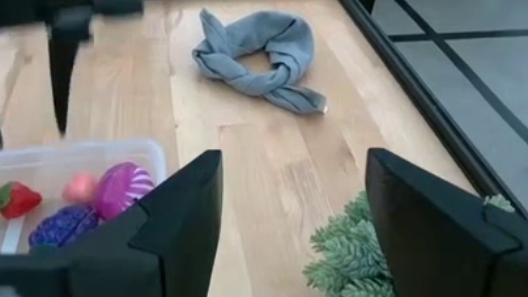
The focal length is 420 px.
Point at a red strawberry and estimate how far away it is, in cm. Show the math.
Pixel: (13, 198)
Edge pixels: (5, 184), (13, 218)
Span in the image = √((13 − 5)² + (218 − 184)²) = 35 px
Actual span ≈ 2.9 cm
Distance from the camera = focal length × actual span / span in the image = 420 × 2.9 / 35 = 34.8 cm
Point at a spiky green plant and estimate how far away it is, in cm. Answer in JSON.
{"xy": [348, 274], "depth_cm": 24.4}
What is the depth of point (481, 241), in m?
0.061
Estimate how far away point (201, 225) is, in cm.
8.0
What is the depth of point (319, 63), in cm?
59.4
